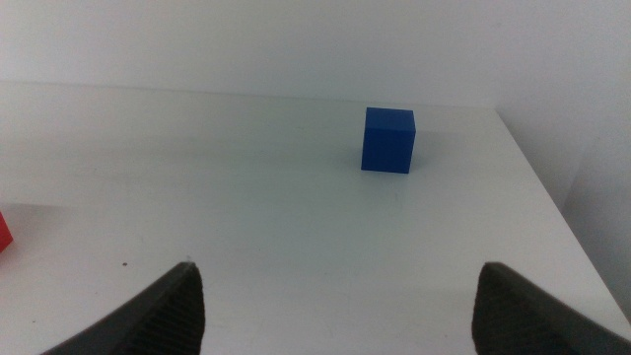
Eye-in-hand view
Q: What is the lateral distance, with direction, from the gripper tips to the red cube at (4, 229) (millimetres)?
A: Left by 252 millimetres.
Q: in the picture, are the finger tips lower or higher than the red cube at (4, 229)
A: Lower.
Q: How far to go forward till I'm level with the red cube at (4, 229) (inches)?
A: ~8.4 inches.
